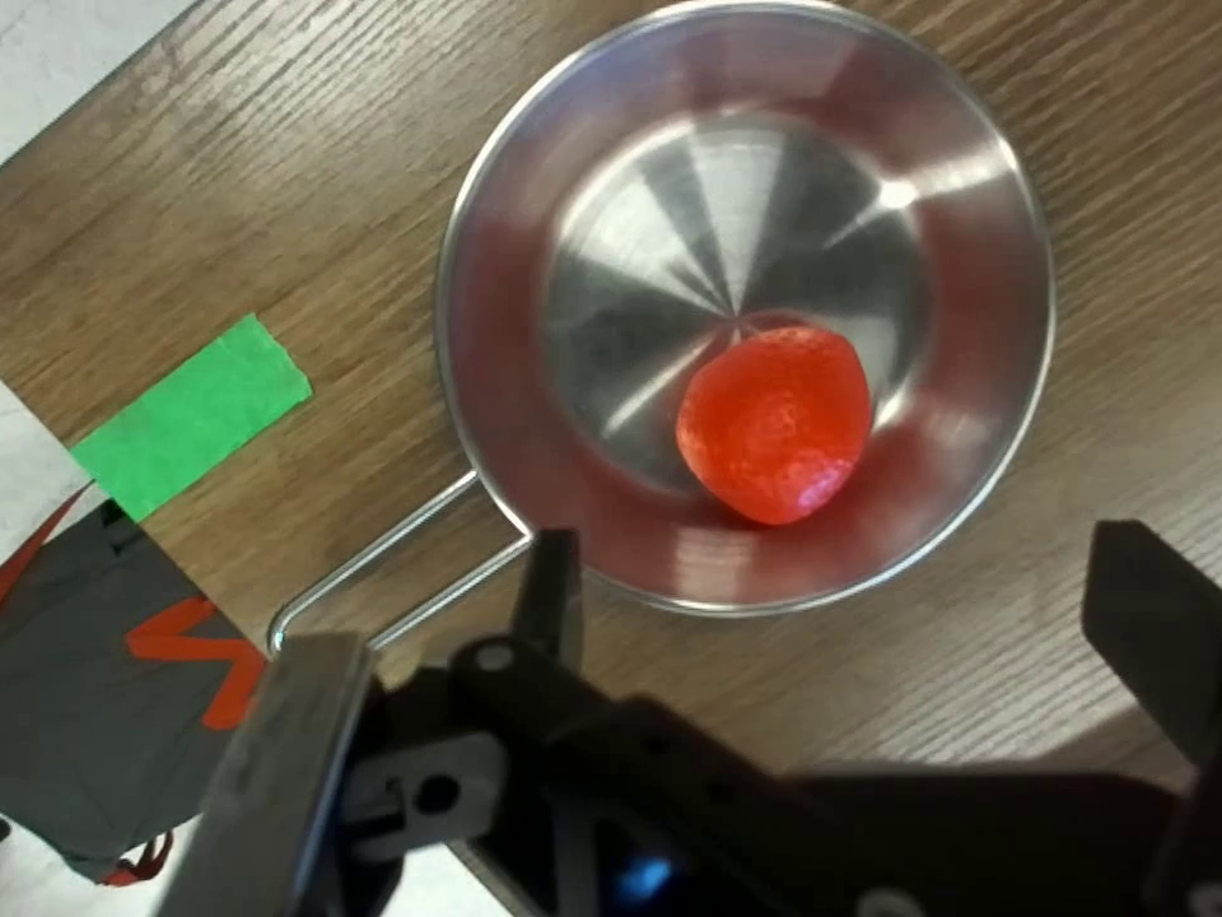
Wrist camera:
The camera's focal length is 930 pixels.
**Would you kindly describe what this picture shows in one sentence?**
A metal pan holding a red rounded object sits on a wooden surface, with a dark gripper in the foreground and a strip of tape at the left.

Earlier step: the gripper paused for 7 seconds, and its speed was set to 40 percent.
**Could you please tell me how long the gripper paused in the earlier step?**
7 seconds

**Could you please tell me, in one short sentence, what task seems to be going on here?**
The gripper seems to be placing a red rounded object into a metal pan or picking it out.

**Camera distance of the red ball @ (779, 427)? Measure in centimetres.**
23.3cm

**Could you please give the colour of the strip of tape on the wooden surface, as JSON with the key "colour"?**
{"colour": "green"}

